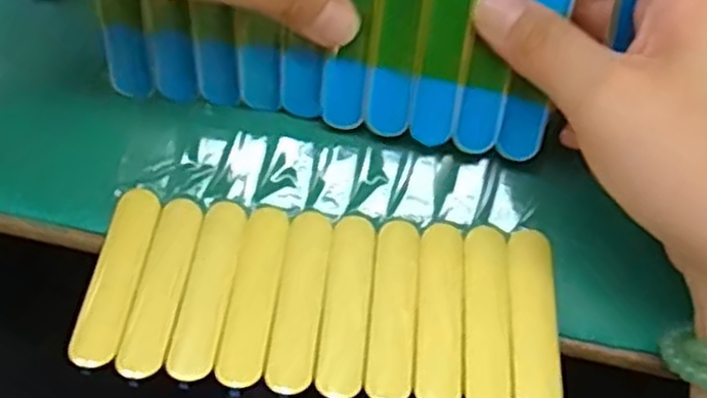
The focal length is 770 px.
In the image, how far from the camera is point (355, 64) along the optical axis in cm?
25.8

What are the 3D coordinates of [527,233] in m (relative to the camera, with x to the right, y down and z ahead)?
(0.060, 0.012, 0.264)

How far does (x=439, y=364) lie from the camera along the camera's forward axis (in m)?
0.244

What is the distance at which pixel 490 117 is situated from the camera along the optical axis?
0.847ft

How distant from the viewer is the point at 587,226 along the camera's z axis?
26.7 cm

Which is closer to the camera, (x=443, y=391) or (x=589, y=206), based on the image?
(x=443, y=391)

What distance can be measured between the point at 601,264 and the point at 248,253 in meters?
0.122

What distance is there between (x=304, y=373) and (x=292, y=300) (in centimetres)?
2.5

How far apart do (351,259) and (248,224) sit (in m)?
0.038

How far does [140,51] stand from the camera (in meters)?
0.265

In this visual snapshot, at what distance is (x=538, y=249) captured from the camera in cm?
26.2

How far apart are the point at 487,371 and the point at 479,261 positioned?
0.038 metres

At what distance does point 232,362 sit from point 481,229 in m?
0.094

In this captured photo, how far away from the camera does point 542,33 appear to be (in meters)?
0.232

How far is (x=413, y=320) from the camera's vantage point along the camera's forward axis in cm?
25.1

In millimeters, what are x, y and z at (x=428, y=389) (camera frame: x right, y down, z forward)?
(23, 59, 240)

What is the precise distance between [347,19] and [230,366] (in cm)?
11.5

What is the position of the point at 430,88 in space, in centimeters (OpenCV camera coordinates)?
(2.6, -3.7, 25.8)

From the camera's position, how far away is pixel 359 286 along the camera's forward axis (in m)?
0.256
